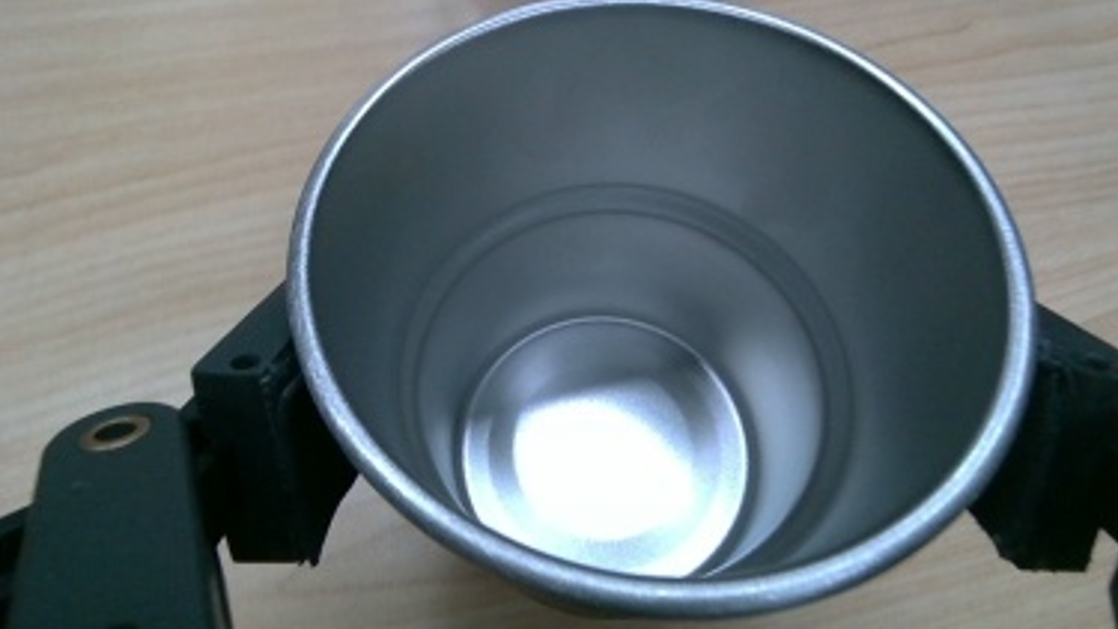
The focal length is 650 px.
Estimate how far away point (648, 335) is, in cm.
11.3
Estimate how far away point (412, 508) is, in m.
0.050
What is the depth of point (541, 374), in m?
0.112
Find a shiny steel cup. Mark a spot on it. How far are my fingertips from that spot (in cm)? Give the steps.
Where the fingertips would meet: pixel (618, 283), depth ≈ 11.2 cm
Shiny steel cup: pixel (663, 299), depth ≈ 10.7 cm
Forward = object depth − fingertip depth = 10.7 − 11.2 = -0.5 cm
Right of the fingertips ≈ 0.7 cm
Down from the fingertips ≈ 0.3 cm
Distance = √(forward² + right² + down²) = √((-0.5)² + 0.7² + 0.3²) = 0.9 cm
